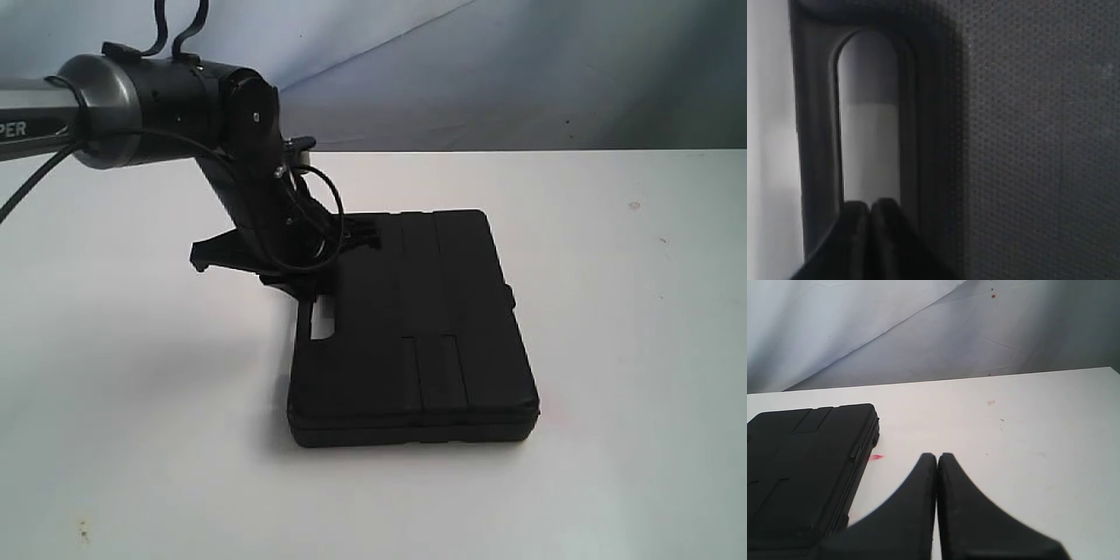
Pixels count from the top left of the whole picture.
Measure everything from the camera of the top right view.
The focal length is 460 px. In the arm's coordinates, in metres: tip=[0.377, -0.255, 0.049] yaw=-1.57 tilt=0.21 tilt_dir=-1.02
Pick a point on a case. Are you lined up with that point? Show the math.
Case: pixel (1036, 113)
Going straight down, the gripper lands at: (848, 191)
Offset right in the image ~ 0.056 m
Offset up in the image ~ 0.030 m
Image right, in the arm's axes = (cos(yaw), sin(yaw)) = (cos(-1.57), sin(-1.57)) = (0.001, -1.000)
Image up, in the arm's axes = (-sin(yaw), cos(yaw)) = (1.000, 0.001)
Move = offset right * image right + offset up * image up = 0.056 * (0.001, -1.000) + 0.030 * (1.000, 0.001) = (0.030, -0.056) m
New position = tip + move = (0.377, -0.255) + (0.030, -0.056) = (0.407, -0.311) m
Length of the move = sqrt(0.030**2 + (-0.056)**2) = 0.064 m
Lined up (within 0.02 m)? 0.064 >= 0.02, so no
